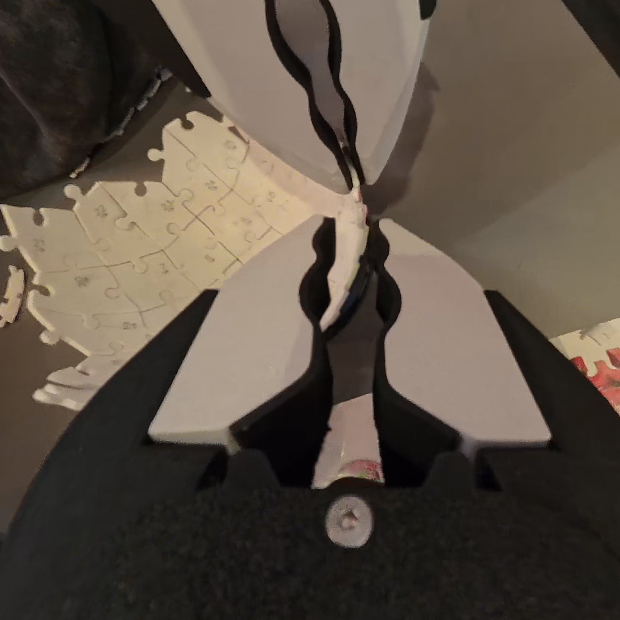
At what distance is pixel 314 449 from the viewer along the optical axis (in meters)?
0.18

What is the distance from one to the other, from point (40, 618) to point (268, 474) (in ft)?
0.09

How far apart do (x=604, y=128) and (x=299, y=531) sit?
17.1 cm

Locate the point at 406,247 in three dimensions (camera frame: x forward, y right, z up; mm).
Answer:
(106, 28, 18)

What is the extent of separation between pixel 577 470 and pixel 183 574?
2.19 inches

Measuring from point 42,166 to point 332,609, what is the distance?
1.202 ft

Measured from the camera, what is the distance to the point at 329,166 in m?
0.12

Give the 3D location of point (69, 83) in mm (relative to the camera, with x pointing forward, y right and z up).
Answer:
(236, -144, 140)

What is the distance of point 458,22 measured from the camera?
0.543 feet

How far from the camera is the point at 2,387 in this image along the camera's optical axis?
1.027 ft

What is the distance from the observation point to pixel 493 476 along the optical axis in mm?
60

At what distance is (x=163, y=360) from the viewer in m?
0.08

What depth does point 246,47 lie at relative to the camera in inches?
3.52

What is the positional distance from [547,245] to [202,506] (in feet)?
0.47

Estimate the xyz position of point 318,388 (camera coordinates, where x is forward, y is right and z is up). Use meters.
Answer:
(0.074, 0.002, -0.014)

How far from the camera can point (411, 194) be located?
0.17 metres

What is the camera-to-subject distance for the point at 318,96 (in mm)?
205
